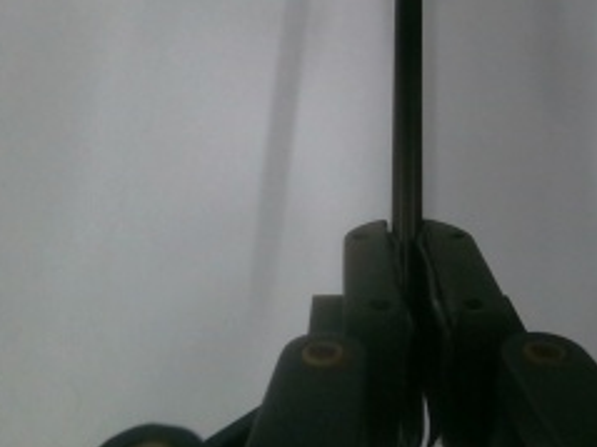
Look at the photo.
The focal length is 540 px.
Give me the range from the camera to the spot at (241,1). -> about 0.164 metres
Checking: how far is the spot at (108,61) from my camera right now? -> about 0.161 metres
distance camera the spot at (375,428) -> about 0.078 metres
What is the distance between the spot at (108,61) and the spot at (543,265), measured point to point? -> about 0.136 metres
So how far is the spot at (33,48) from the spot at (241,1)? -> about 0.060 metres
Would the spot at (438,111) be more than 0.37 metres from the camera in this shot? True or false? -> false
